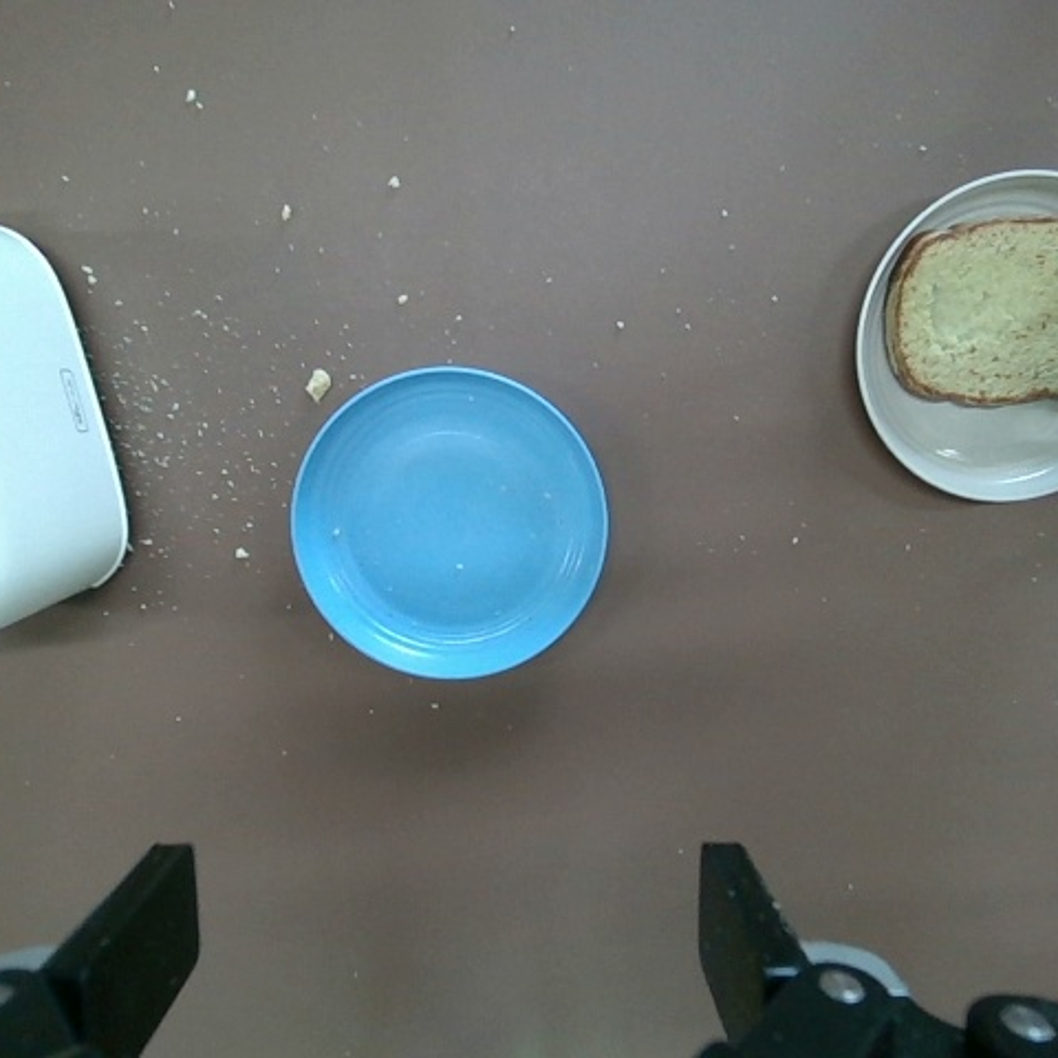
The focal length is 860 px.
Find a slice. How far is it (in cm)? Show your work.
Position in the image: (1006, 309)
Opposite edges: (1015, 220), (1027, 400)
Apparent span = √((1027 − 1015)² + (400 − 220)²) = 180 px
Real span ≈ 10.8 cm
Distance = focal length × real span ÷ apparent span = 860 × 10.8 ÷ 180 = 51.6 cm
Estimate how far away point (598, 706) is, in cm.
58.4
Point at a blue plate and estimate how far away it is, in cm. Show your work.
Position in the image: (446, 497)
Opposite edges: (292, 523), (607, 523)
Apparent span = 607 − 292 = 315 px
Real span ≈ 19.8 cm
Distance = focal length × real span ÷ apparent span = 860 × 19.8 ÷ 315 = 54.1 cm
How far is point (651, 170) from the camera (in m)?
0.521
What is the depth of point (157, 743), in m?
0.587
